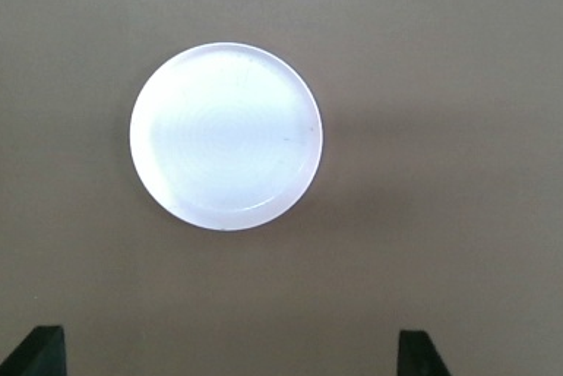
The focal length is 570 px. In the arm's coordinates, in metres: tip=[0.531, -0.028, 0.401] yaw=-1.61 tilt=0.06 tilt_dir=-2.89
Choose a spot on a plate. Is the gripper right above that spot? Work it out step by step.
Plate: at (224, 128)
Where the gripper would land: (253, 126)
Error right in the image ≈ -0.028 m
Error up in the image ≈ -0.001 m
Image right, in the arm's axes = (cos(yaw), sin(yaw)) = (cos(-1.61), sin(-1.61)) = (-0.039, -0.999)
Image up, in the arm's axes = (-sin(yaw), cos(yaw)) = (0.999, -0.039)
Move = error right × image right + error up × image up = -0.028 × (-0.039, -0.999) + (-0.001) × (0.999, -0.039) = (0.000, 0.028) m
New position = tip + move = (0.531, -0.028) + (0.000, 0.028) = (0.531, 0.000) m
Length of the move = √(0.000² + 0.028²) = 0.028 m
Lined up (within 0.02 m)? 0.028 ≥ 0.02, so no
